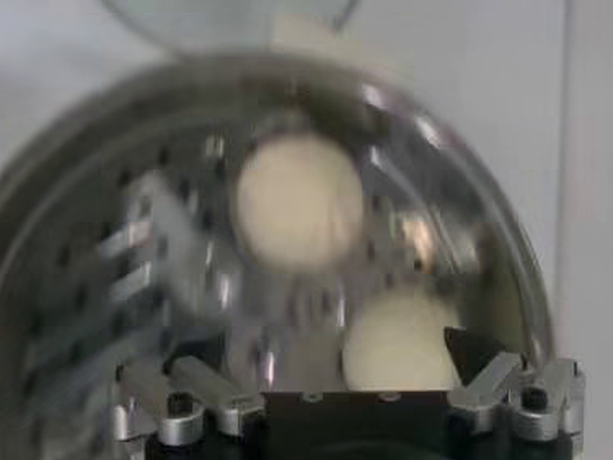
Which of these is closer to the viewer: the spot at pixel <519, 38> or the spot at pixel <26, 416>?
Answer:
The spot at pixel <26, 416>.
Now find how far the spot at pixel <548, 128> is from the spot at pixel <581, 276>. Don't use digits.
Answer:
Sixteen centimetres.
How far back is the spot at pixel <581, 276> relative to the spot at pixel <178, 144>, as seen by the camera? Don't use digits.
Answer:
Twenty-one centimetres.
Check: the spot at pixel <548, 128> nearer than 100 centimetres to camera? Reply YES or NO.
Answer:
YES.
